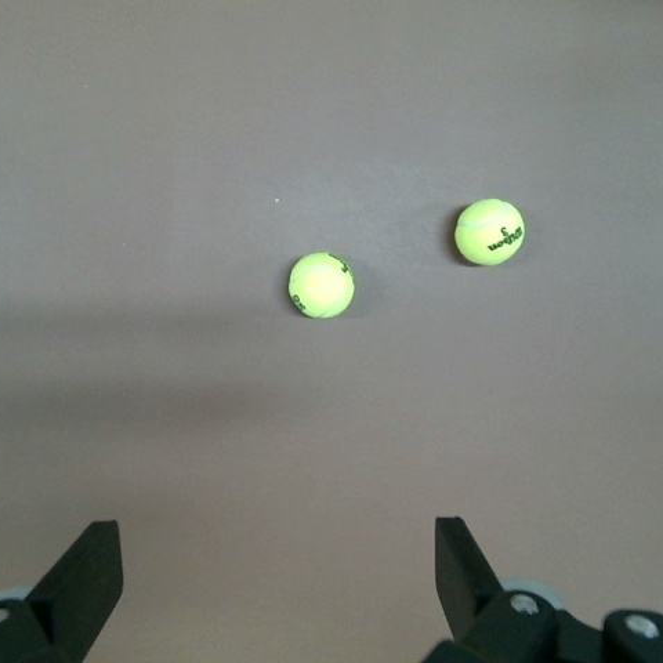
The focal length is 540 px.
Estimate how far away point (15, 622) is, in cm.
10.1
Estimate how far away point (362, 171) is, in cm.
57.8
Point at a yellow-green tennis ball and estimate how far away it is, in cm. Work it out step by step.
Pixel: (491, 231)
Edges: (455, 232), (524, 232)
Size in the image = 524 − 455 = 69 px
Actual size ≈ 6.8 cm
Depth = focal length × actual size ÷ size in the image = 540 × 6.8 ÷ 69 = 53.2 cm
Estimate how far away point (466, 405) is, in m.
0.615
